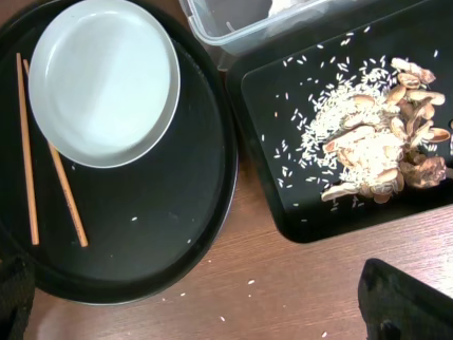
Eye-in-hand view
Is the bowl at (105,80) positioned to the left or right of the gripper in this frame?
left

